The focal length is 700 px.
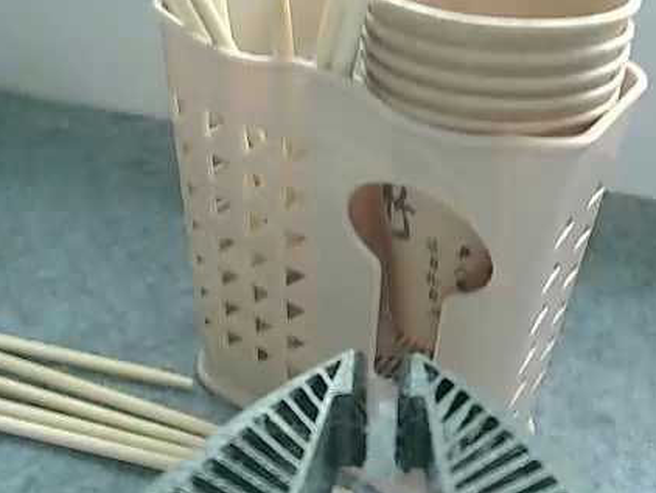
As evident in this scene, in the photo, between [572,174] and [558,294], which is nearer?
[572,174]

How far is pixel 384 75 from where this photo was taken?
0.182m

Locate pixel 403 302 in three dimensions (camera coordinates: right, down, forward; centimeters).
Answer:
(2.5, 1.9, 23.0)

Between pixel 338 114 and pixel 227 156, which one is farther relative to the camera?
pixel 227 156

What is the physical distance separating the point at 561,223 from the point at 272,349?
133 millimetres

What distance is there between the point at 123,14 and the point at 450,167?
14.88 inches

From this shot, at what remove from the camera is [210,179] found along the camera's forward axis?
24.8 cm

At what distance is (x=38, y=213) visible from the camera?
419mm

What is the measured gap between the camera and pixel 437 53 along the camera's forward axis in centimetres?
16.6

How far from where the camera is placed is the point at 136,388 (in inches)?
12.34

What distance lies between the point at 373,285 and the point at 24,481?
0.153 metres

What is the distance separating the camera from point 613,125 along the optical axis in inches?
7.06

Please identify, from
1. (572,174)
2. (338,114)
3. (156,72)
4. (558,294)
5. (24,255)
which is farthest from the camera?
(156,72)

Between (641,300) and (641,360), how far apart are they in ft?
0.162

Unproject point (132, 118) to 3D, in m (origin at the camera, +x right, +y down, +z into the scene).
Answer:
(-0.139, -0.092, 0.525)

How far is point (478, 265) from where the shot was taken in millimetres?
200

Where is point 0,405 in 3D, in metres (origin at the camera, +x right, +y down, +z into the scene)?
(-0.129, 0.063, 0.297)

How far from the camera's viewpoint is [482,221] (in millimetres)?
185

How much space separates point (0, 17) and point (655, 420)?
0.490 m

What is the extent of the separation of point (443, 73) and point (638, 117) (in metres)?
0.320

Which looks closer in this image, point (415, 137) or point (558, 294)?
point (415, 137)

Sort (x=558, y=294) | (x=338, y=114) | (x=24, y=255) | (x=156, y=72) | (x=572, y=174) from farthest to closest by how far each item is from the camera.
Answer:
(x=156, y=72) → (x=24, y=255) → (x=558, y=294) → (x=338, y=114) → (x=572, y=174)

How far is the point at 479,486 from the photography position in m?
0.092
